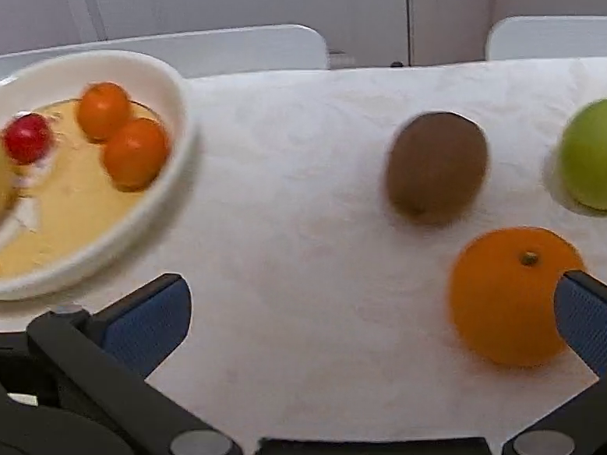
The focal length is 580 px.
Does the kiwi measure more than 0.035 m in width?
Yep
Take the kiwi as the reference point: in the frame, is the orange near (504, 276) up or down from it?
down
